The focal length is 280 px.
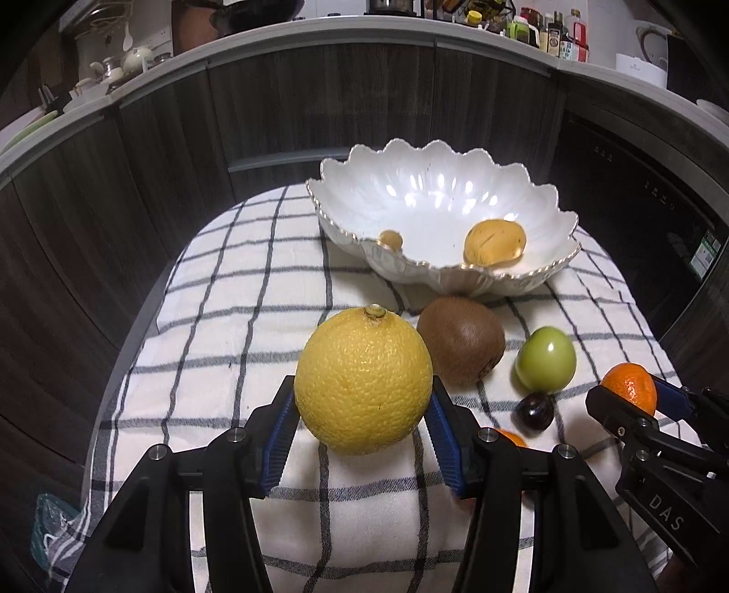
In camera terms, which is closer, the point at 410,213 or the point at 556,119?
the point at 410,213

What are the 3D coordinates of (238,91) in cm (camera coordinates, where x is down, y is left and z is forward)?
(-57.8, 32.4, 52.1)

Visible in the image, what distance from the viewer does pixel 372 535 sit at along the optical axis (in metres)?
0.120

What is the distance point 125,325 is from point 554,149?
1475 mm

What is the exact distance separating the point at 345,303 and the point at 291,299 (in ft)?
0.156

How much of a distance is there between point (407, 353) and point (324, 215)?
15.3cm

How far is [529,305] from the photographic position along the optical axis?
0.234 m

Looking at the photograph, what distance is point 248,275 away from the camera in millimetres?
265

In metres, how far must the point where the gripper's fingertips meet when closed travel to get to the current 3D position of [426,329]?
0.067

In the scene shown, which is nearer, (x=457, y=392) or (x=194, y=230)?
(x=457, y=392)

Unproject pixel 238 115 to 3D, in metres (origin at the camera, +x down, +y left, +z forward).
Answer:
(-0.532, 0.335, 0.576)

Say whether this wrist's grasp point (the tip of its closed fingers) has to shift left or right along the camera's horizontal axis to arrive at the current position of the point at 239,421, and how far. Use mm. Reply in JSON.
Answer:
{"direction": "left", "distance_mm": 83}

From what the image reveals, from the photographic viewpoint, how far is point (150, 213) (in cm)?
76.2

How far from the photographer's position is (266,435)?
0.073m

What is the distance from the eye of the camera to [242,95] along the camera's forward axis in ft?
1.749

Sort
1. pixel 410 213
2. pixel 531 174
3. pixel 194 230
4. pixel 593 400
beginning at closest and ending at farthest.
1. pixel 593 400
2. pixel 410 213
3. pixel 531 174
4. pixel 194 230

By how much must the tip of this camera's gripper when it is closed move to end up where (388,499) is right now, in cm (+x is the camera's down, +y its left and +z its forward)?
(7.5, -1.6, 0.5)

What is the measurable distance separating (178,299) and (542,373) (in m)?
0.325

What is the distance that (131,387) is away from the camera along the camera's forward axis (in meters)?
0.176

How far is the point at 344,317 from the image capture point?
0.311 ft

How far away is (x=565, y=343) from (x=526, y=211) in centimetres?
20.9

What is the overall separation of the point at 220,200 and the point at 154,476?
91.8cm

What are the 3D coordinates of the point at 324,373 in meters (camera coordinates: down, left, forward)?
(0.020, 0.012, 0.087)

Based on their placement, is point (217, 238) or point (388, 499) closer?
point (388, 499)

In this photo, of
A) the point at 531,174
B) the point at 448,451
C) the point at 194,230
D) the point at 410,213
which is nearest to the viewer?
the point at 448,451

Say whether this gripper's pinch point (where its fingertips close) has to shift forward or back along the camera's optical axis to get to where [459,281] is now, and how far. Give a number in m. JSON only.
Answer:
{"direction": "forward", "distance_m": 0.050}

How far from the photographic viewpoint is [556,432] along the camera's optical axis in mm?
153
